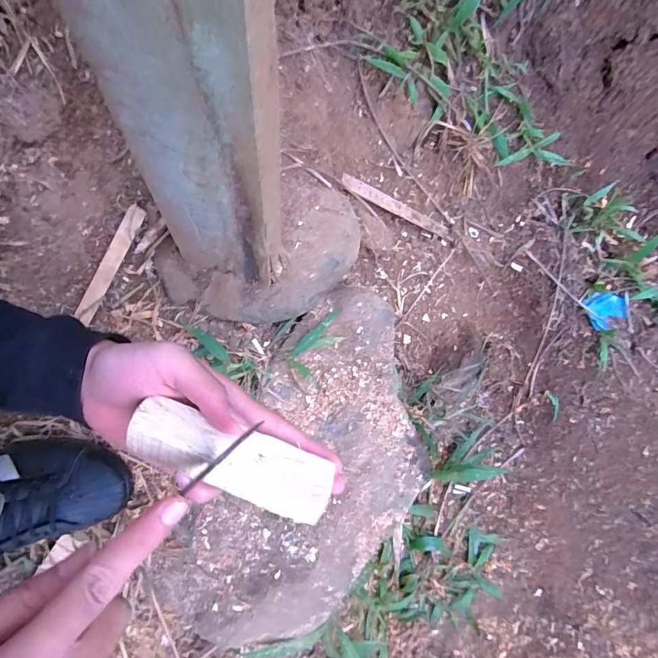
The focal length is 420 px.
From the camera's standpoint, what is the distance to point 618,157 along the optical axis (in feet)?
2.642

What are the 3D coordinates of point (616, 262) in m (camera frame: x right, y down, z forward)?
(0.510, -0.114, 0.794)

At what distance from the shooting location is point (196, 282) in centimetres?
45.6

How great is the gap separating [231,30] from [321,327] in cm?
32.9

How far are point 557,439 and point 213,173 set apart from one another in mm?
718

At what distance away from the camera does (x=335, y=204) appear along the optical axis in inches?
19.70

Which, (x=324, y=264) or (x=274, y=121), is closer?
(x=274, y=121)

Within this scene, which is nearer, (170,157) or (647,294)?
(170,157)

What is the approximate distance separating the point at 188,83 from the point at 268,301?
261 millimetres

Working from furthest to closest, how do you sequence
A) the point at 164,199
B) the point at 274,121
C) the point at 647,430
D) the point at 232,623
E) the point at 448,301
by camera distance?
the point at 647,430
the point at 448,301
the point at 232,623
the point at 164,199
the point at 274,121

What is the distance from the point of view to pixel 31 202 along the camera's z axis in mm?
461

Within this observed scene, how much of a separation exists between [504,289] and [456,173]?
200 millimetres

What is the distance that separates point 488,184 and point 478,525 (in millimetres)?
552

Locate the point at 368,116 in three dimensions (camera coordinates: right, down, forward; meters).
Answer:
(0.052, -0.287, 0.596)

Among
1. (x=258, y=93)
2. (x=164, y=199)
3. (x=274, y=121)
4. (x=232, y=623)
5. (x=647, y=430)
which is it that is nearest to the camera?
(x=258, y=93)

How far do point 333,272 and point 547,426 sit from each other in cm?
50.4

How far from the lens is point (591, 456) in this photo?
0.765 m

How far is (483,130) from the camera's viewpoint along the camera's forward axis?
0.655 m

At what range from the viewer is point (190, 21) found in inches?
7.55

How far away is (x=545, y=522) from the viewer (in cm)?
71.4

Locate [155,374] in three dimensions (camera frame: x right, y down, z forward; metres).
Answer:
(-0.099, 0.026, 0.231)

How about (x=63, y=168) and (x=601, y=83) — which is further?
(x=601, y=83)

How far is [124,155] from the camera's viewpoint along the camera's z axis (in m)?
0.465
